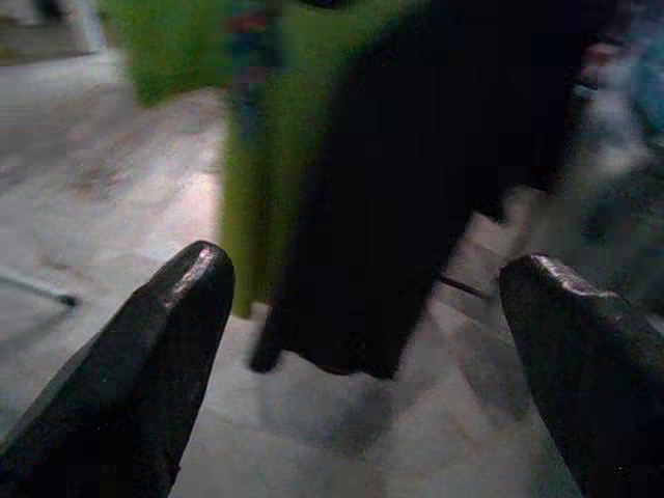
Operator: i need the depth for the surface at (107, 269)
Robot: Maybe 38.3 in.
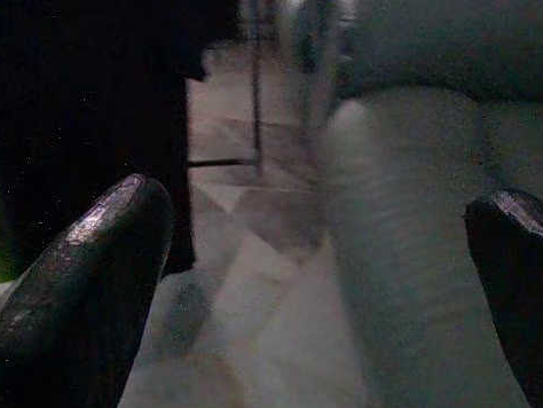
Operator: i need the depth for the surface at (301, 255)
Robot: Maybe 40.1 in.
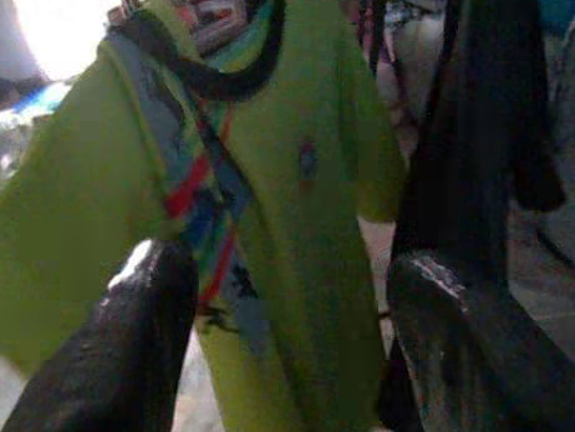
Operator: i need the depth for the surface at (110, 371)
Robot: Maybe 2.4 in.
